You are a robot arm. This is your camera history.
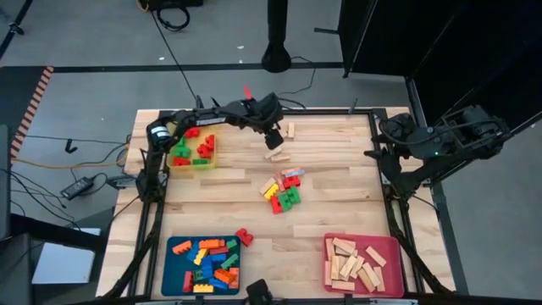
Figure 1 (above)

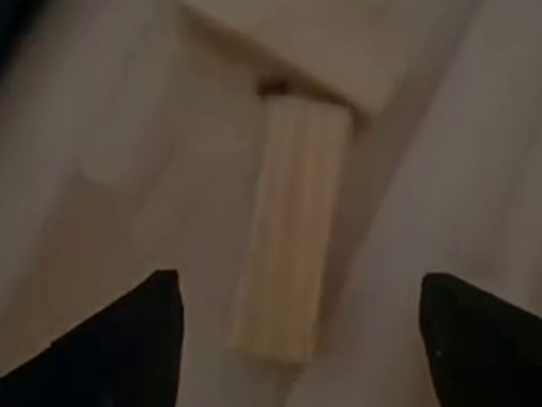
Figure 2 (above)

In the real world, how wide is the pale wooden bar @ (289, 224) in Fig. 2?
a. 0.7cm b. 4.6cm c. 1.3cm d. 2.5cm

d.

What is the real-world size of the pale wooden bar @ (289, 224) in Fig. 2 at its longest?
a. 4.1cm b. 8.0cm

b.

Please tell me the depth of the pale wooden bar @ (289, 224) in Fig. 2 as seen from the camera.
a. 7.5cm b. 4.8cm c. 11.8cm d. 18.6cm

d.

